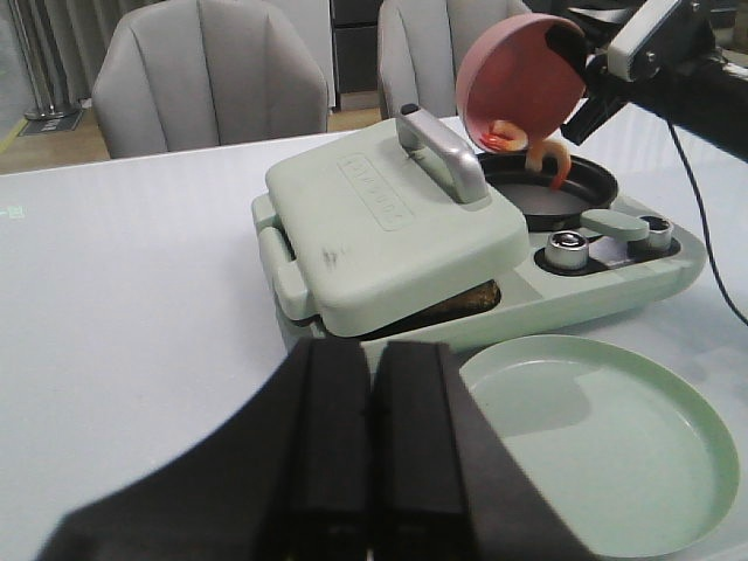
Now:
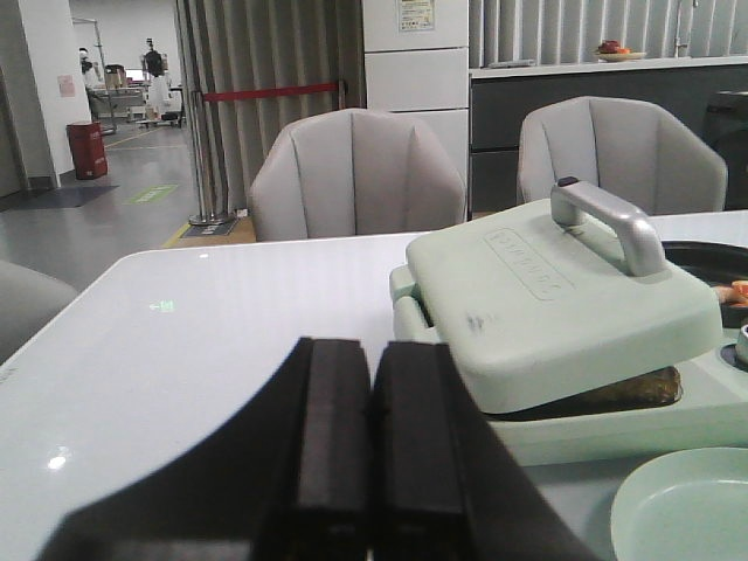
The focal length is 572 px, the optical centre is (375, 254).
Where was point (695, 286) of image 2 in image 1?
[509, 211]
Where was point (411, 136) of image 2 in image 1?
[266, 25]
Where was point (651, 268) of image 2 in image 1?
[475, 196]
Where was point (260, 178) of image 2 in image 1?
[102, 77]
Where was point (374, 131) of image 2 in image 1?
[225, 21]
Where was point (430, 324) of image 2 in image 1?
[293, 256]
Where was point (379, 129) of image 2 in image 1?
[230, 18]
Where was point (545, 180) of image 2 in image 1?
[404, 70]
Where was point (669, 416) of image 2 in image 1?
[490, 318]
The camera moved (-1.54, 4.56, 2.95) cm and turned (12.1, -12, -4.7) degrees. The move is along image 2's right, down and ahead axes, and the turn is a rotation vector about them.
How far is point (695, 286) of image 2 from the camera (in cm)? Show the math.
In image 1: (509, 211)
Lens distortion: small
With the camera's turn undone = (509, 211) rotated by (-12.1, 12, 4.7) degrees = (644, 351)
Shift in y = 351 - 286 = 65 px
Pixels from centre = 351 - 254 = 97 px
Depth = (focal length · move down - pixels from centre · move ahead) / shift = (572 · 4.56 - 97 · 2.95) / 65 = (2608.32 - 286.15) / 65 = 2322.17 / 65 = 35.7 cm
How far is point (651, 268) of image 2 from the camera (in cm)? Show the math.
In image 1: (475, 196)
Lens distortion: small
With the camera's turn undone = (475, 196) rotated by (-12.1, 12, 4.7) degrees = (606, 332)
Shift in y = 332 - 268 = 64 px
Pixels from centre = 332 - 254 = 78 px
Depth = (focal length · move down - pixels from centre · move ahead) / shift = (572 · 4.56 - 78 · 2.95) / 64 = (2608.32 - 230.1) / 64 = 2378.22 / 64 = 37.2 cm
